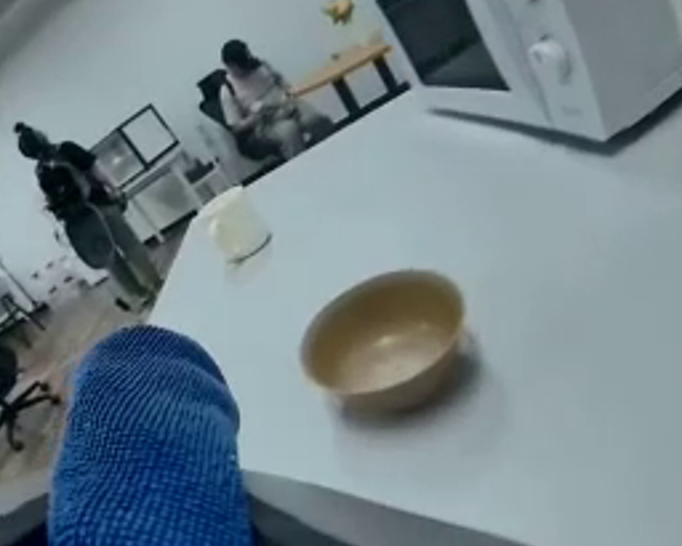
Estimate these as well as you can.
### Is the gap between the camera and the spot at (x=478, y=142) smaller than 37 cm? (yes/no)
No.

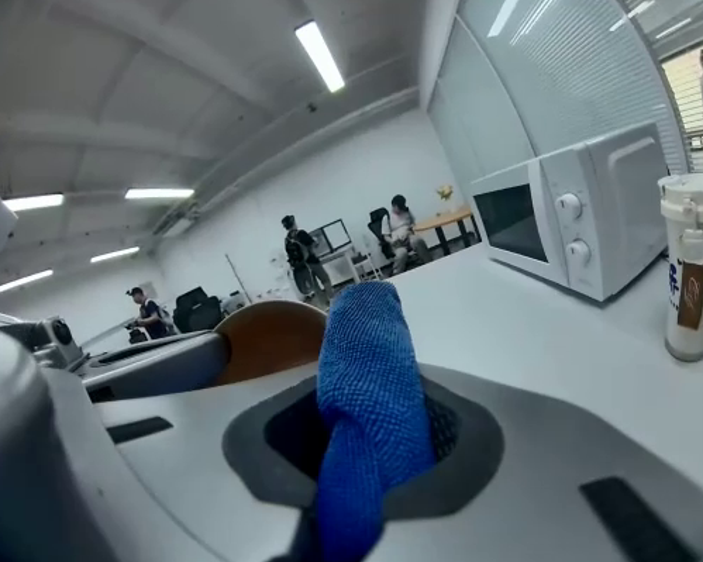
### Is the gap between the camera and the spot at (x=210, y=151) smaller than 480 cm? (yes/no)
Yes.

